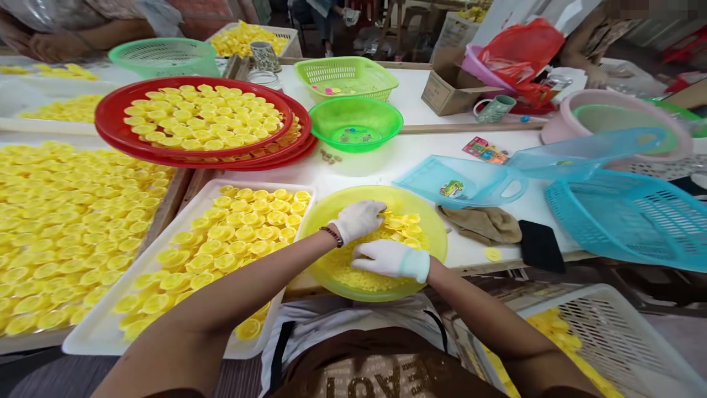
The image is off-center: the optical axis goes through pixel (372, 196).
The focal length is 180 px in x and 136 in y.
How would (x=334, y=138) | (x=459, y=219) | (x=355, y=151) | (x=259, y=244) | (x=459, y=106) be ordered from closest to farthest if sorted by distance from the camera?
(x=259, y=244) → (x=459, y=219) → (x=355, y=151) → (x=334, y=138) → (x=459, y=106)

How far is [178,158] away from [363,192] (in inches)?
16.37

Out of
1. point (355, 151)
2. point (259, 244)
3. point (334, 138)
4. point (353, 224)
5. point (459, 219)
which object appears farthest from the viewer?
point (334, 138)

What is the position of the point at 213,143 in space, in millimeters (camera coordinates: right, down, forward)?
(-333, -146, 380)

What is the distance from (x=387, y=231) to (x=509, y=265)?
28.9cm

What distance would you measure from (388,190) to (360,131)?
368 millimetres

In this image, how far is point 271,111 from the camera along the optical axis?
46.6 cm

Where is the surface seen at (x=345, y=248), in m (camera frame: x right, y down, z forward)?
(-0.054, 0.149, 0.382)

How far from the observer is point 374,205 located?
0.35 m

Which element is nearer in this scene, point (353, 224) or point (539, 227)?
point (353, 224)

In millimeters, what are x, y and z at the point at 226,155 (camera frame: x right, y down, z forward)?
(-319, -117, 397)

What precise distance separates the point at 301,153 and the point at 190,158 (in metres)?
0.24

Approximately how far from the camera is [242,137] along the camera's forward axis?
1.324 feet

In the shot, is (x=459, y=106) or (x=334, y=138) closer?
(x=334, y=138)

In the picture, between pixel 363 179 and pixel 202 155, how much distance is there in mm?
373

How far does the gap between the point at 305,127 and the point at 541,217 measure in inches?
28.77

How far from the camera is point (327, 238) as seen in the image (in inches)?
11.03

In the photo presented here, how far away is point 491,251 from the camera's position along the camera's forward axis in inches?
17.54

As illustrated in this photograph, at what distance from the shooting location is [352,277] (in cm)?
32.1

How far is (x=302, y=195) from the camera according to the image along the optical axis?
0.43 meters

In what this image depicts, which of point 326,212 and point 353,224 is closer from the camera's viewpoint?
point 353,224

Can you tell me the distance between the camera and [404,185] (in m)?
0.51

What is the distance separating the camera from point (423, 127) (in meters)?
0.66
